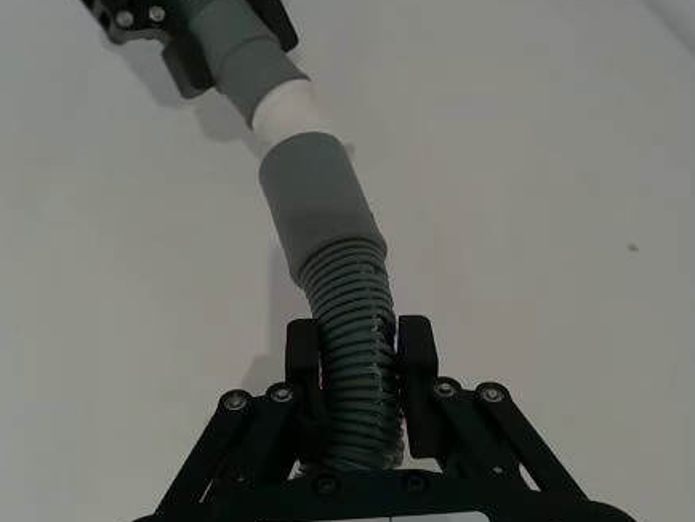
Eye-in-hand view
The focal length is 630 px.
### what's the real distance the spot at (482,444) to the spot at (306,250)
0.070 m

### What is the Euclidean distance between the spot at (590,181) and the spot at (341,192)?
0.188 m

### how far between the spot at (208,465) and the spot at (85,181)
0.180 m

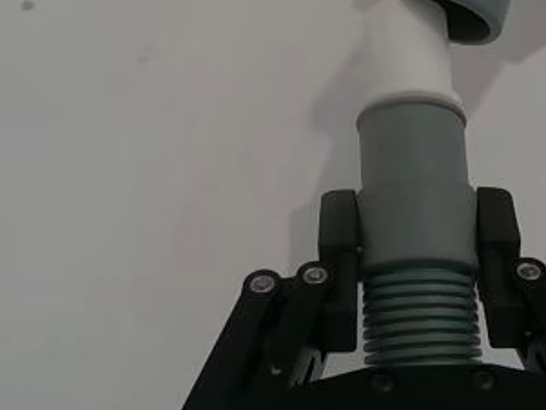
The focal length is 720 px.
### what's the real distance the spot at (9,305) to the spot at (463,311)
0.152 m

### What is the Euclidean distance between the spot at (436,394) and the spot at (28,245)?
0.170 m

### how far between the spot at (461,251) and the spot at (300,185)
0.101 m

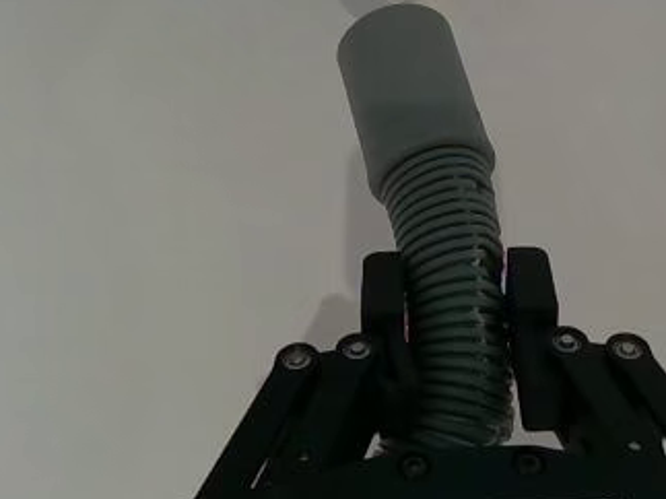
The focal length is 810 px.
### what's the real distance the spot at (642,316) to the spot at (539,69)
0.097 m

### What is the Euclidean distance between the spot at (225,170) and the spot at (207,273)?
0.035 m

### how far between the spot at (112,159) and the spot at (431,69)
0.129 m

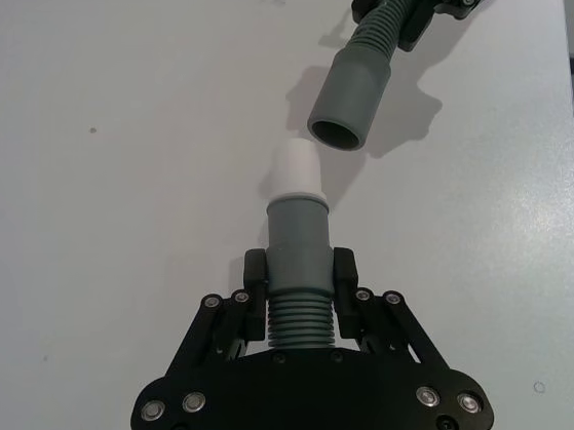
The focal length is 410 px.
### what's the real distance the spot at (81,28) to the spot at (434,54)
0.315 m

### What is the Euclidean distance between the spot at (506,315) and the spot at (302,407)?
0.172 m

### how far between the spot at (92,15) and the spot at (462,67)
0.334 m

